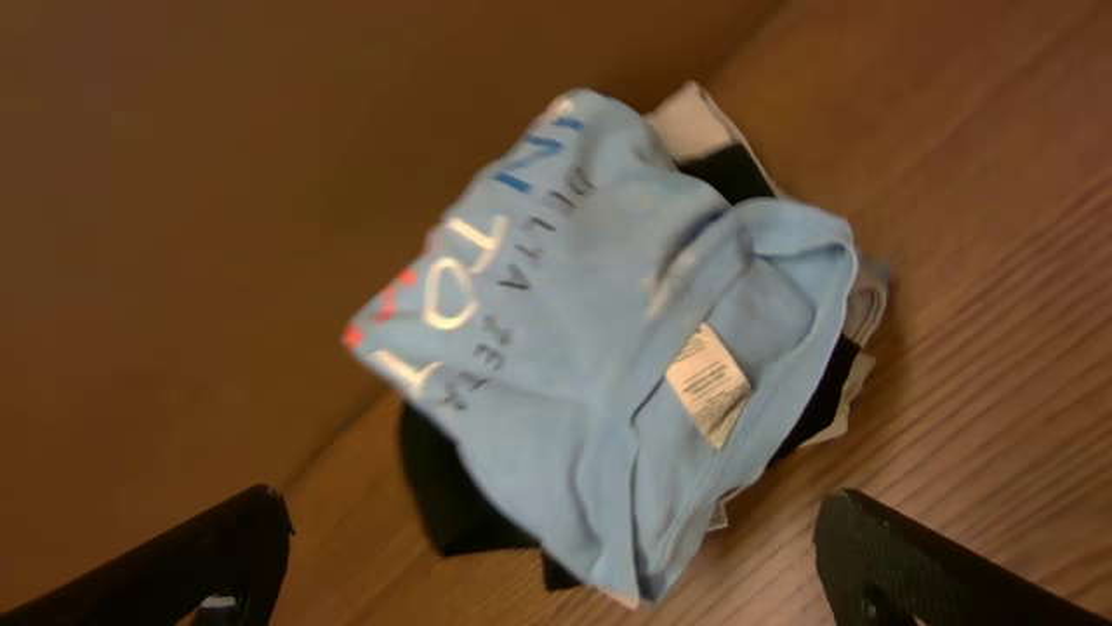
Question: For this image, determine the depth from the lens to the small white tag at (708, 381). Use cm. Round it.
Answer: 23 cm

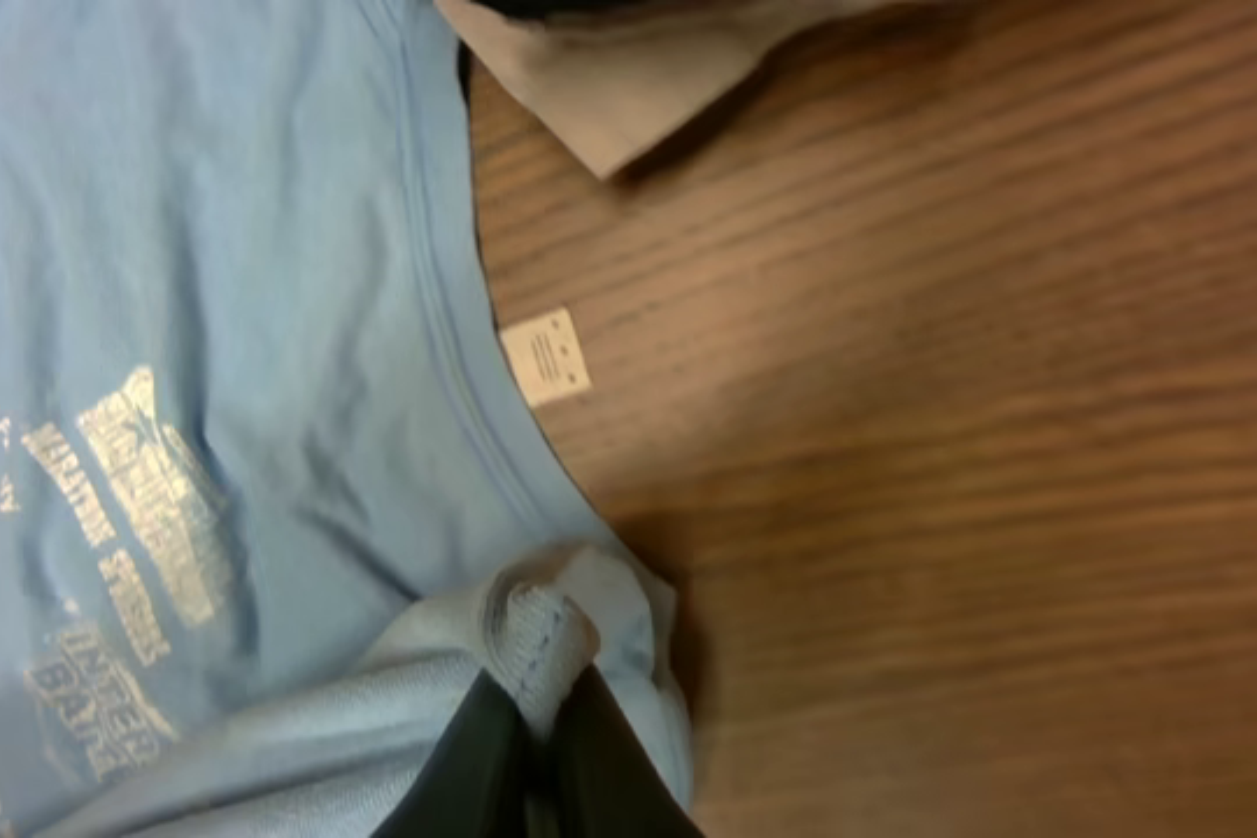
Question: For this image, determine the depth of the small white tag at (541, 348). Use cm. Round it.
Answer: 24 cm

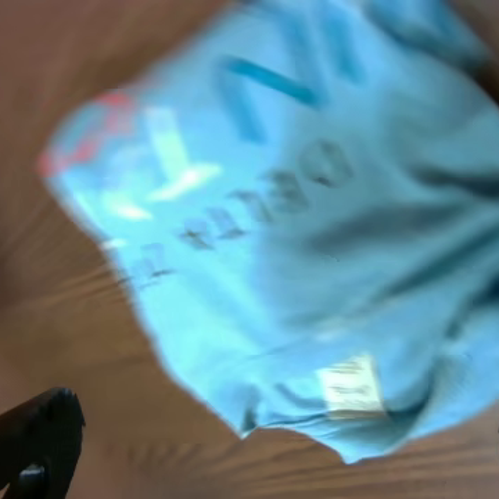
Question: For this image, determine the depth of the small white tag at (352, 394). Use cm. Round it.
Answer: 21 cm

